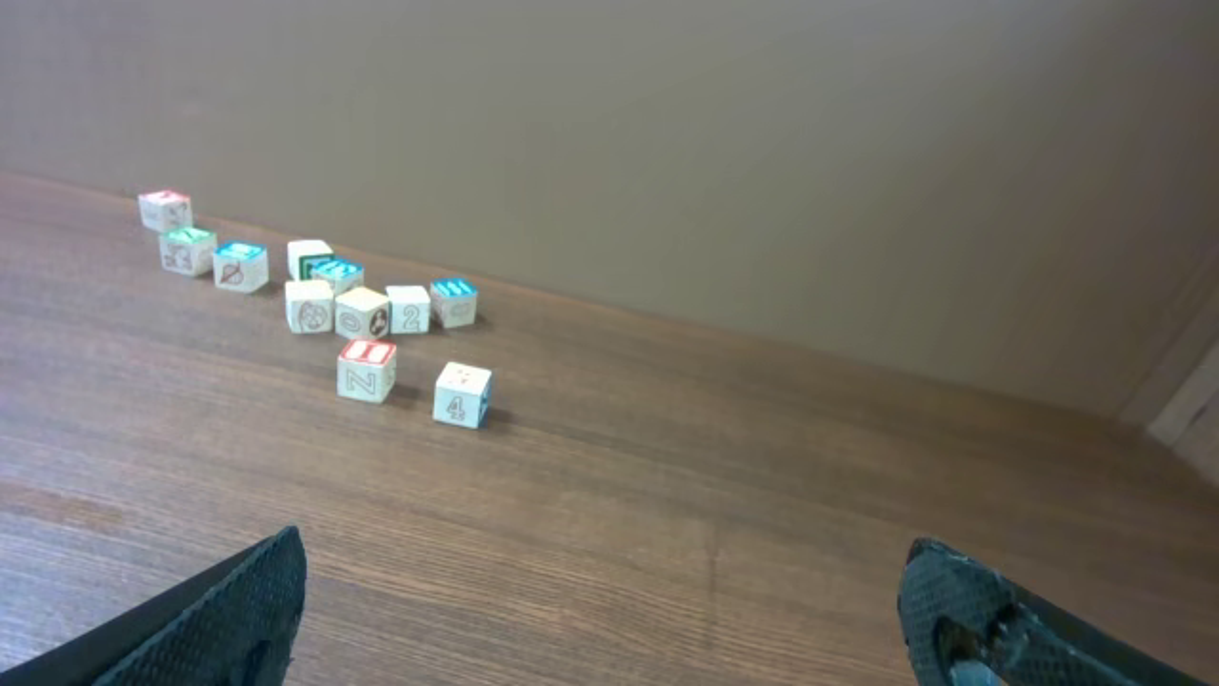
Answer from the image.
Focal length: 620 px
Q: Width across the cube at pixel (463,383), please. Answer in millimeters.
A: 34 mm
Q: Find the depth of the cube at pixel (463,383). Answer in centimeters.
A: 40 cm
